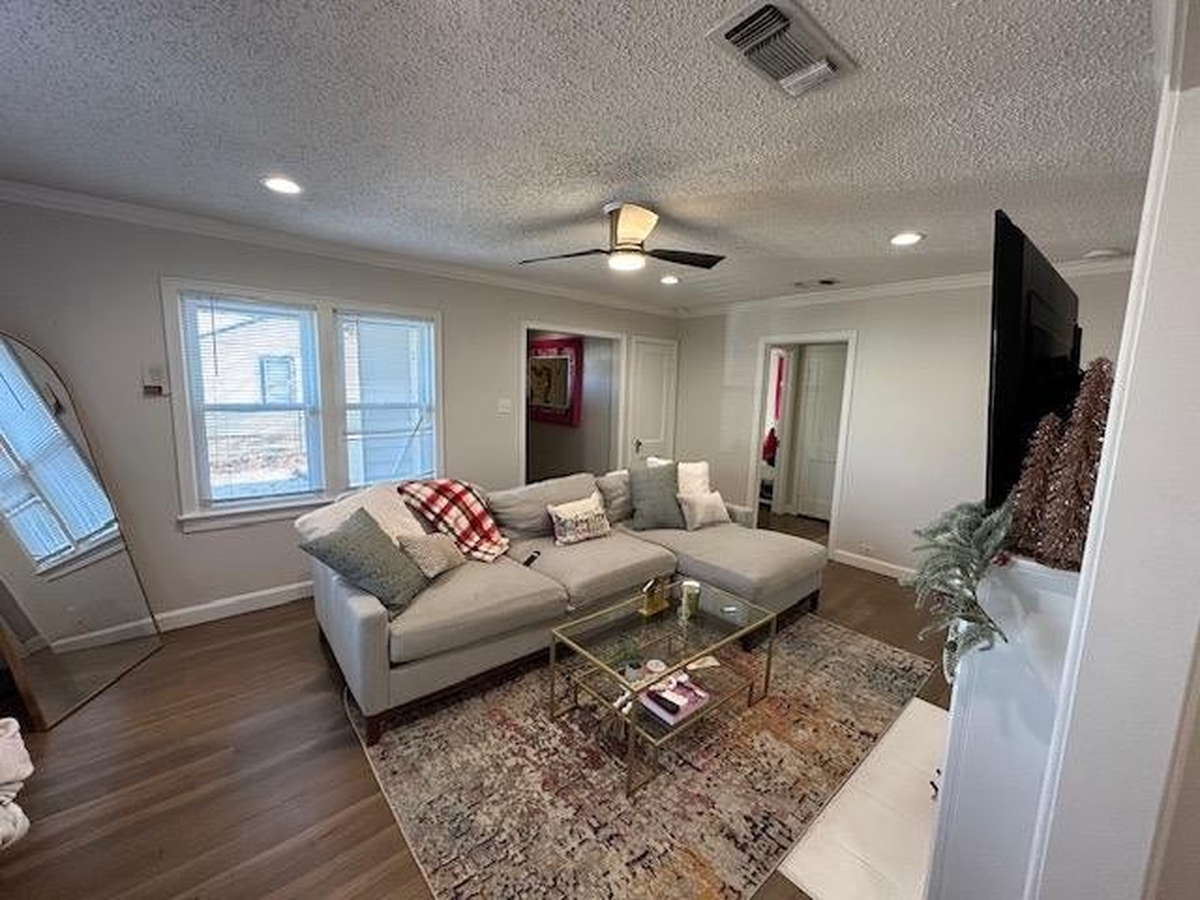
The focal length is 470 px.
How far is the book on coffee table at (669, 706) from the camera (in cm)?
196.5
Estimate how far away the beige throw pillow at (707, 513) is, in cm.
350.8
